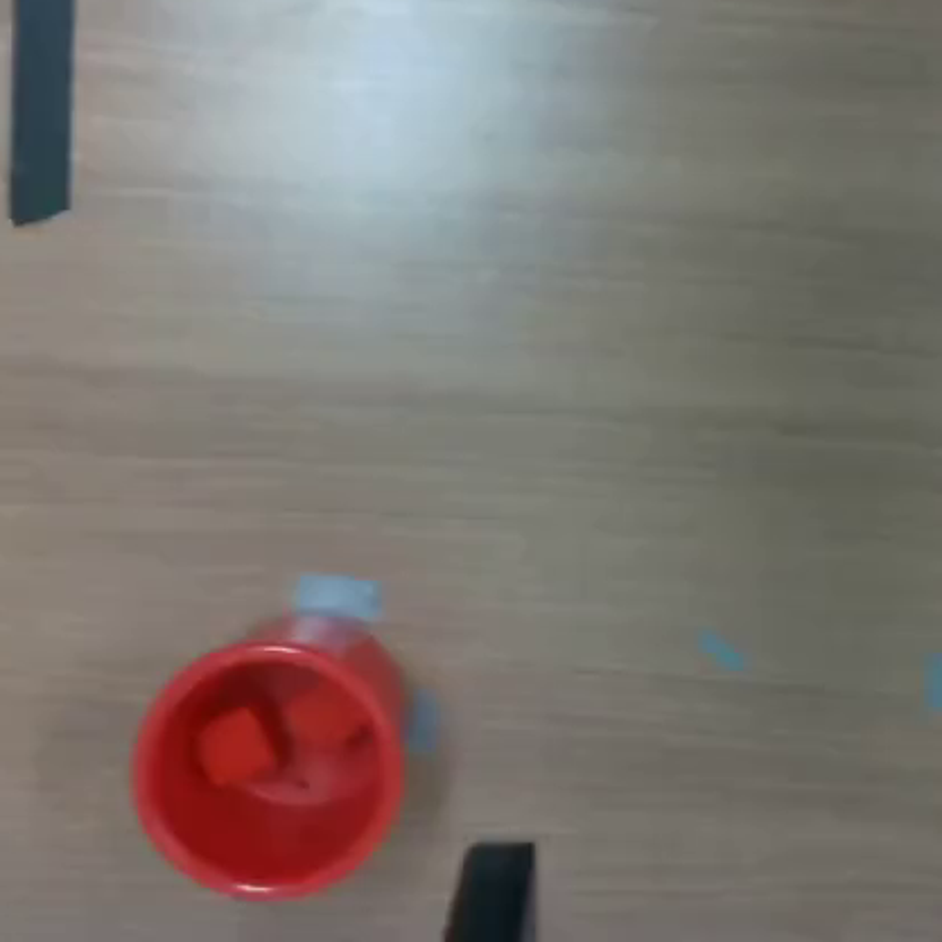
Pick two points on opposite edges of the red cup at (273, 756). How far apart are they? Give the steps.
Physical size ≈ 9.4 cm
Edges: (134, 756), (403, 756)
Apparent size = 403 - 134 = 269 px
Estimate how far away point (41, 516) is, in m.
0.56
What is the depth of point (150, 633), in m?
0.56
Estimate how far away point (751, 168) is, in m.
0.55
